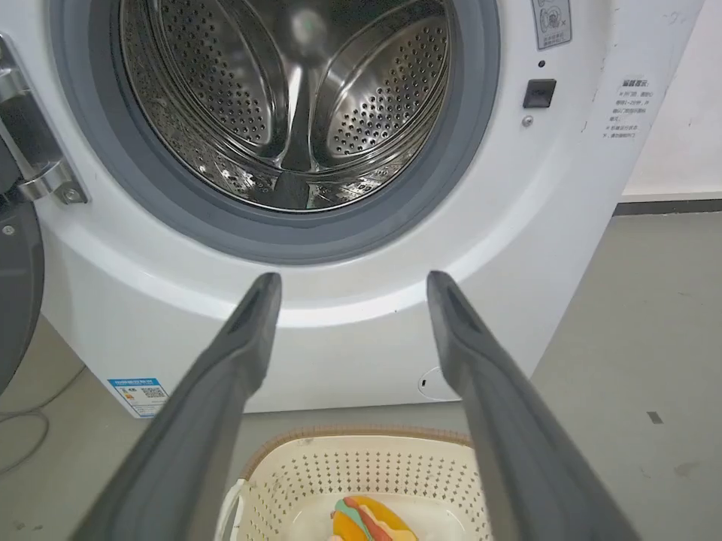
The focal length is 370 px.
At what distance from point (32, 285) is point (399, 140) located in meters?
0.59

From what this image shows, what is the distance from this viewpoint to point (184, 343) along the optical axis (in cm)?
44.6

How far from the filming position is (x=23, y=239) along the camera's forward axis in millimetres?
288

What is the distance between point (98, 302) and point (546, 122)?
0.48m

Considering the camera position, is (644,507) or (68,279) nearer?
(68,279)

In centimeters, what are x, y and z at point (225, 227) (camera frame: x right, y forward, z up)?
(-14.0, 37.7, 4.4)

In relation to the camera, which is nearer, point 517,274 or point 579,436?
point 517,274

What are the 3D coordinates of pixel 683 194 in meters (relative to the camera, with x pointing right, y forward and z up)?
(0.854, 0.939, 0.202)

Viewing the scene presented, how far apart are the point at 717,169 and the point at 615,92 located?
970 mm

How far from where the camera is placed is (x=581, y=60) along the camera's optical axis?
267 mm

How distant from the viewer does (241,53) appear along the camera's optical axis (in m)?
0.59

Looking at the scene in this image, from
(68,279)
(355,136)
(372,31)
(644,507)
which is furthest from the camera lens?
(355,136)

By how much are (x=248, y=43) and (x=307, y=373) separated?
52.8cm

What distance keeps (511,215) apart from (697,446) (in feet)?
1.70

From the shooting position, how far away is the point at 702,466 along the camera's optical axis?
1.695 feet

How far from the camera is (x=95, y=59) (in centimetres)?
26.8

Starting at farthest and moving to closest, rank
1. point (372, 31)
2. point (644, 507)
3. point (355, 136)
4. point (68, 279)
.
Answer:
point (355, 136)
point (372, 31)
point (644, 507)
point (68, 279)

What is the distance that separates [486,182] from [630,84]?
0.13 m

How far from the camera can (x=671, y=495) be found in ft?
1.61

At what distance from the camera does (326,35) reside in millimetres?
578

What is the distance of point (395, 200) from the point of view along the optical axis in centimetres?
37.5

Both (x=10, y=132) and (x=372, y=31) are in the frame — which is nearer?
(x=10, y=132)

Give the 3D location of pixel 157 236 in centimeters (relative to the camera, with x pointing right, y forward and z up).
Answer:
(-20.5, 36.7, 3.4)
